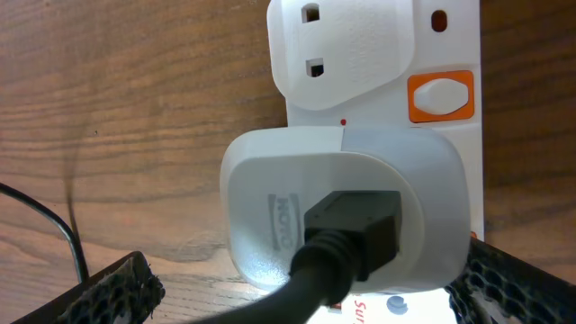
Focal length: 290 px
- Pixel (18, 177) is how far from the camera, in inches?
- 8.2 in
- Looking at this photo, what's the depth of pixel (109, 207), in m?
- 0.182 m
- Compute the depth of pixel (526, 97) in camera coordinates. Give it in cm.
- 10.8 cm
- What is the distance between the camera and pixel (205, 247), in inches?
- 6.4 in
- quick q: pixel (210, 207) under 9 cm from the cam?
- No
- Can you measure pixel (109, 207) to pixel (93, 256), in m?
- 0.041 m
